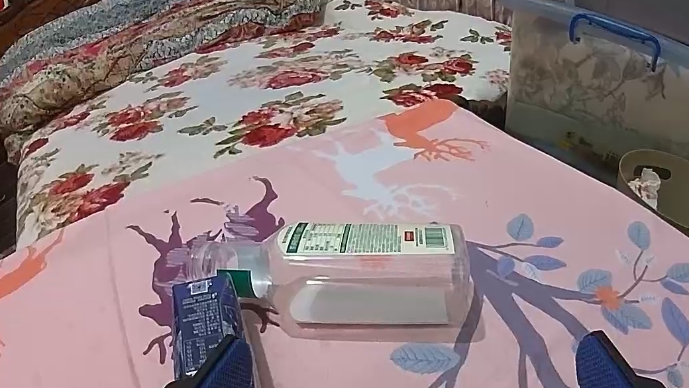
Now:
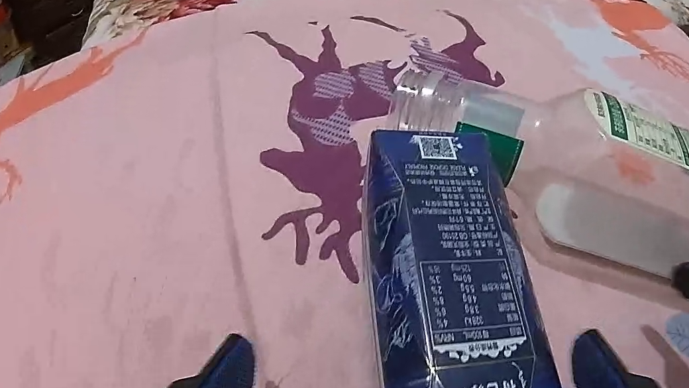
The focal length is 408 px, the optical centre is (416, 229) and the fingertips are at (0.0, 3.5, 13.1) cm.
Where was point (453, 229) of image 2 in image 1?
[199, 325]
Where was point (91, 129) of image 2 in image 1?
[42, 307]
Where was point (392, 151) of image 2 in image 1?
[179, 294]
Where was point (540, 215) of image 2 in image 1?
[291, 308]
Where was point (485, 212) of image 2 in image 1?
[216, 314]
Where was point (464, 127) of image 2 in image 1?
[219, 271]
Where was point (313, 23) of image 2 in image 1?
[166, 212]
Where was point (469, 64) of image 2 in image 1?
[262, 217]
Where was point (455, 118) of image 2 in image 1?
[219, 267]
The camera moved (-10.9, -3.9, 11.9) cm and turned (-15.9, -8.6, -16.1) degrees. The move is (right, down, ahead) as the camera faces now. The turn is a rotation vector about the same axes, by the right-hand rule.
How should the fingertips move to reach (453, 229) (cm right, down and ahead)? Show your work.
In image 1: (199, 325)
Lens distortion: too large to triangulate
Depth by eye: about 11.5 cm
Right of the camera = (x - centre x) * depth / focal length = (453 - 416) * 11.5 / 408 = 1.0 cm
Down from the camera = (y - centre y) * depth / focal length = (229 - 229) * 11.5 / 408 = 0.0 cm
Offset = (right, down, depth) - fingertips = (1.0, 0.0, 11.5) - (0.0, 3.5, 13.1) = (1.0, -3.5, -1.6) cm
Would closing now pinch that exact spot? no
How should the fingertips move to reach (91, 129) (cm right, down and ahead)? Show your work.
In image 1: (42, 307)
Lens distortion: too large to triangulate
Depth by eye: about 19.2 cm
Right of the camera: about -20.7 cm
Down from the camera: about -6.3 cm
Offset = (right, down, depth) - fingertips = (-20.7, -6.3, 19.2) - (0.0, 3.5, 13.1) = (-20.7, -9.8, 6.1) cm
Would closing now pinch that exact spot? no
